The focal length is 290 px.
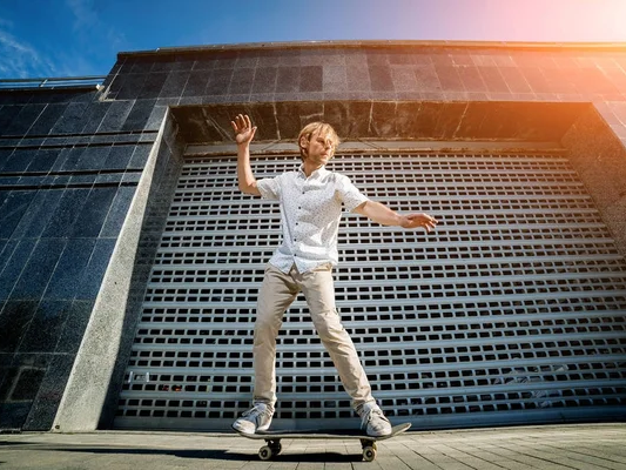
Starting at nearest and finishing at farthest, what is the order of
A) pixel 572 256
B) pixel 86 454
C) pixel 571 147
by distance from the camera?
pixel 86 454, pixel 572 256, pixel 571 147

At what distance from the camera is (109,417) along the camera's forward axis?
3645 millimetres

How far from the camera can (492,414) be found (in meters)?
3.43

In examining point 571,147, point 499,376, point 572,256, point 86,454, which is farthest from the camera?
point 571,147

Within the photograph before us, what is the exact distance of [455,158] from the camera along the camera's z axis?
18.5 ft

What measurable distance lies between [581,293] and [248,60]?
24.1ft

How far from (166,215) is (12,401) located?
9.70ft

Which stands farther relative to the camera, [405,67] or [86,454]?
[405,67]

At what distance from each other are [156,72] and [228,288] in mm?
4987

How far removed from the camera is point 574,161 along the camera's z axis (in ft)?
17.6

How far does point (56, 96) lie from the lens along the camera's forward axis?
5928mm

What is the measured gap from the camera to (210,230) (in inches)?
197

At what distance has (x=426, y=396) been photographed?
3.53 m

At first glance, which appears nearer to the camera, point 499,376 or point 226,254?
point 499,376

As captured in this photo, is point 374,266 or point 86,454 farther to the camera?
point 374,266

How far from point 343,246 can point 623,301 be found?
13.8 feet

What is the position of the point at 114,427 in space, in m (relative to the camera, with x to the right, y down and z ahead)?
(-2.42, 2.35, 3.64)

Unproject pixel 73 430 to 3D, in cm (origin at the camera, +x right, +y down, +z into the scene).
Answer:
(-254, 208, 319)

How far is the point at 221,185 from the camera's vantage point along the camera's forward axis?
18.2 feet

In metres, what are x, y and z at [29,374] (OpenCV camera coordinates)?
(-3.10, 1.53, 3.31)

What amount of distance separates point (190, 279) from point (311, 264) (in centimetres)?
301

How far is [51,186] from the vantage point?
4.79m

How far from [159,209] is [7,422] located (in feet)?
10.1
